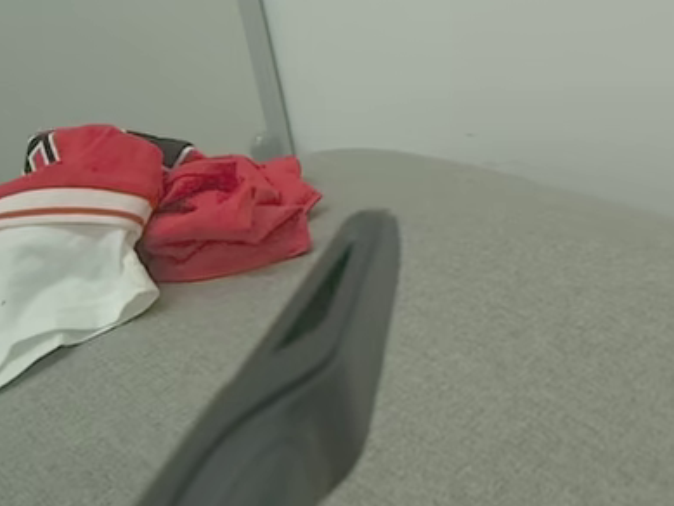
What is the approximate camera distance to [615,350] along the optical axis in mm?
364

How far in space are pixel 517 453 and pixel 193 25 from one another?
842mm

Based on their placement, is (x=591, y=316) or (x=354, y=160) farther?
(x=354, y=160)

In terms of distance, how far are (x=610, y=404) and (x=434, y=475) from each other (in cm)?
7.6

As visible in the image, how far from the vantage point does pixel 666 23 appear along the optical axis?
632mm

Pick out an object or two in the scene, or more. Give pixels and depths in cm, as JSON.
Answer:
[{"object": "garment", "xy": [42, 264], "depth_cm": 49.1}]

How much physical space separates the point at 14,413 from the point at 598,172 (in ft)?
1.705

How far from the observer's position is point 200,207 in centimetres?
50.1

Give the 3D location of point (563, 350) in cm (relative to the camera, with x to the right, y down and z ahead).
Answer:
(10.0, 4.4, 37.2)

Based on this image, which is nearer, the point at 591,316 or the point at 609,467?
the point at 609,467

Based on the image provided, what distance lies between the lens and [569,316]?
39.6cm

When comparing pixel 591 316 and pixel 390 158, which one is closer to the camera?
pixel 591 316

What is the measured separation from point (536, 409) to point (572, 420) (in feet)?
0.054

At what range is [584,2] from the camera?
0.691m

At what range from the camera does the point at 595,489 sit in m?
0.293

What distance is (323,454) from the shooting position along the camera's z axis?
0.288ft

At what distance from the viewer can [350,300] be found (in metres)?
0.096

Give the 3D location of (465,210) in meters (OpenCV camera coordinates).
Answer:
(0.081, -0.027, 0.543)
